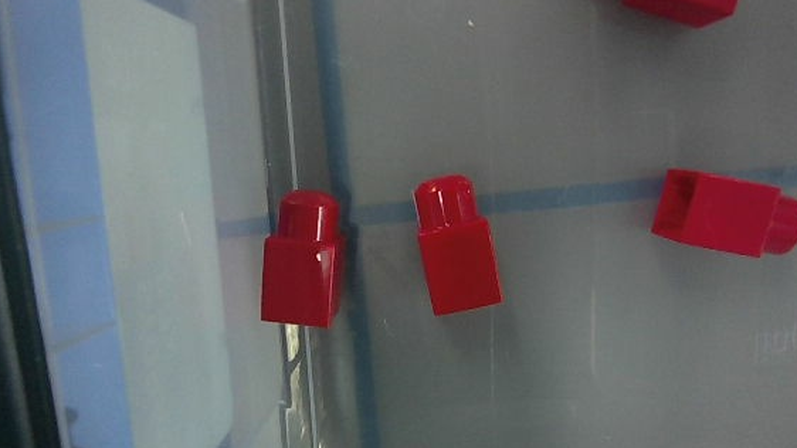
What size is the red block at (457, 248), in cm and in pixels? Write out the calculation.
True span ≈ 5.7 cm
Edge pixels: (443, 178), (469, 308)
Apparent span = √((469 - 443)² + (308 - 178)²) = 133 px
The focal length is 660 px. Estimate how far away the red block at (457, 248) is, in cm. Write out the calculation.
Depth = focal length × true span / apparent span = 660 × 5.7 / 133 = 28.3 cm
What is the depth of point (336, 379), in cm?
32.7
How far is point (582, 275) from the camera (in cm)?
31.8
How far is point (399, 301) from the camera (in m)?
0.321
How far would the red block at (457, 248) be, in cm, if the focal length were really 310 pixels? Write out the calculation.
Depth = focal length × true span / apparent span = 310 × 5.7 / 133 = 13.3 cm
